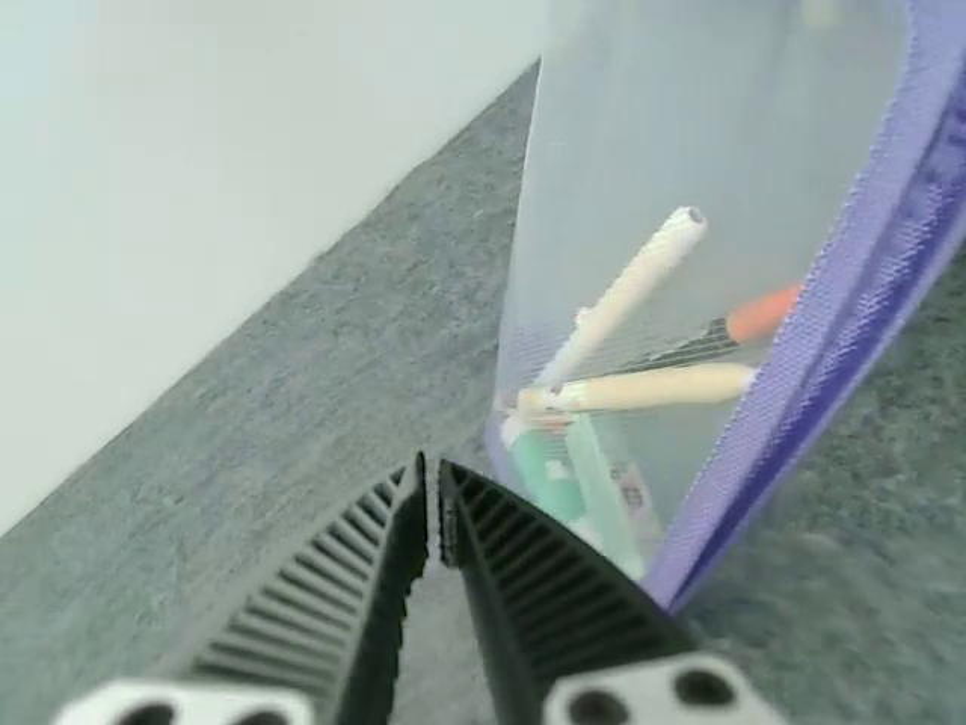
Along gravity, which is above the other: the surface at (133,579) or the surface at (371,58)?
It's the surface at (371,58).
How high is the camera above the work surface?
It's 9.5 in up.
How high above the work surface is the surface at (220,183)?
Its height is 3.3 in.
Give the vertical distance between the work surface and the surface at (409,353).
Its height is 0.0 in.
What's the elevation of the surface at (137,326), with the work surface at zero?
Its height is 1.8 in.
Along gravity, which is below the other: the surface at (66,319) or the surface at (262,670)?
It's the surface at (66,319).
